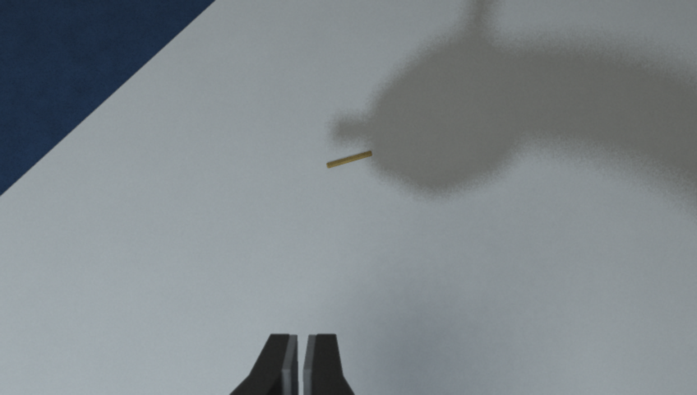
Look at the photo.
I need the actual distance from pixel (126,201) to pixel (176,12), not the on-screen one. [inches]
54.0 inches

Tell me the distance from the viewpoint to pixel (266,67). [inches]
17.6 inches

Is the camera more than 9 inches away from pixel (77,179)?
Yes

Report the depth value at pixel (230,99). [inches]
16.9 inches

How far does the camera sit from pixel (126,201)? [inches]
15.3 inches

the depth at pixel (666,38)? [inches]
20.0 inches

